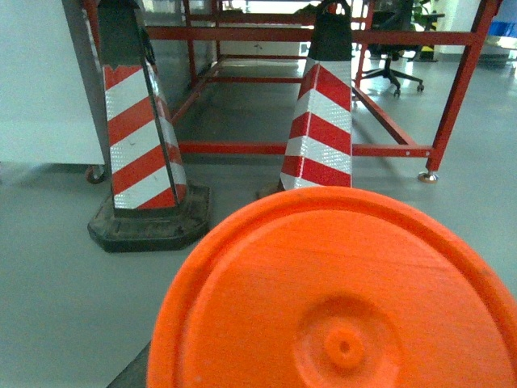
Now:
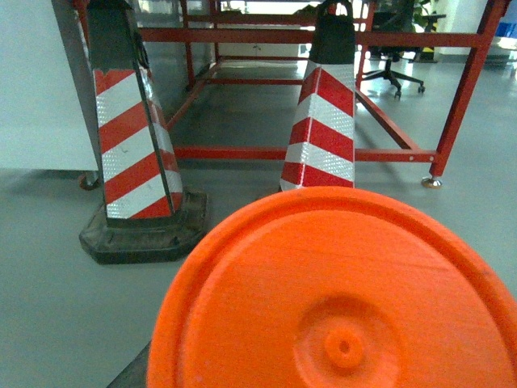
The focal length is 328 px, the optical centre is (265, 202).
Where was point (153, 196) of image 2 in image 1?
[159, 188]
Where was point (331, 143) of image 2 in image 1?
[329, 137]
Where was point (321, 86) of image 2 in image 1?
[320, 82]
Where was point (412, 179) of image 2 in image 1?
[409, 174]
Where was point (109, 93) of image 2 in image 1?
[118, 88]
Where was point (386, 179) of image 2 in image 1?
[383, 173]
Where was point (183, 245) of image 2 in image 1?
[187, 234]
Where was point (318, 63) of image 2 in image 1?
[317, 60]
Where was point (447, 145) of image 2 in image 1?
[443, 140]
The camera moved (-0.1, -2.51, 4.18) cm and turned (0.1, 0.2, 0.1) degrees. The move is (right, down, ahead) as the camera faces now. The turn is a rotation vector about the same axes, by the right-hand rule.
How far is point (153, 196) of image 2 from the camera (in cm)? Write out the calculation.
In image 1: (159, 188)
Lens distortion: small
Corrected for the turn = (159, 188) rotated by (-0.1, -0.2, -0.1) degrees = (158, 189)
Disparity in y = 189 - 196 = -7 px, too small to triangulate
Estimated depth ≈ 92.2 cm
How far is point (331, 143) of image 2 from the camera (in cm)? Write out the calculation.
In image 1: (329, 137)
Lens distortion: small
Corrected for the turn = (329, 137) rotated by (-0.1, -0.2, -0.1) degrees = (328, 138)
Disparity in y = 138 - 143 = -5 px, too small to triangulate
Estimated depth ≈ 92.8 cm
